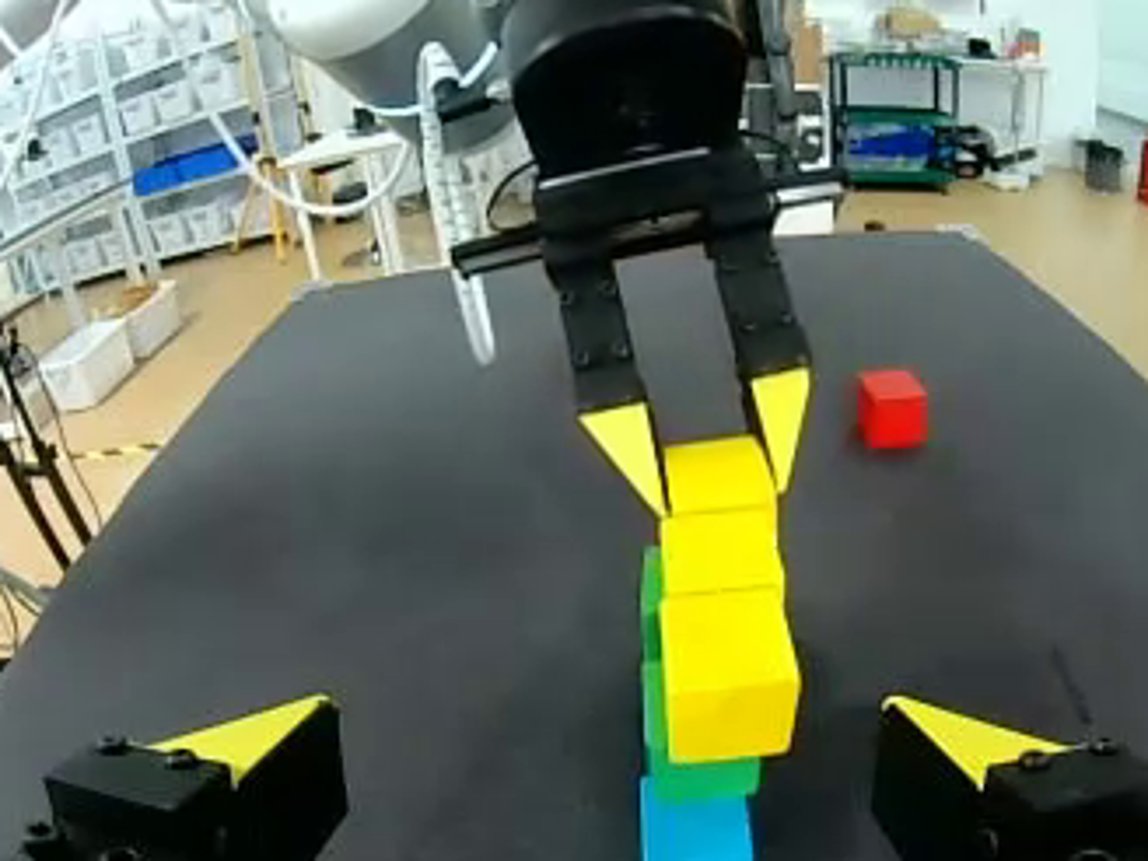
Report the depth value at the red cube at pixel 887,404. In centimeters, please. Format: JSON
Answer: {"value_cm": 37}
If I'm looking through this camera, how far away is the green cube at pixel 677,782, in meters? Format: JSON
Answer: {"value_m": 0.19}
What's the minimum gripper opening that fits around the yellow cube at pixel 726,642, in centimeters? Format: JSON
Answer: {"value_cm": 3}
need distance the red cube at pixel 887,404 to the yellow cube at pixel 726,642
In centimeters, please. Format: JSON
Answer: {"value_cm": 24}
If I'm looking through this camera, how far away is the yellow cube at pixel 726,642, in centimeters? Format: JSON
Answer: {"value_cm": 17}
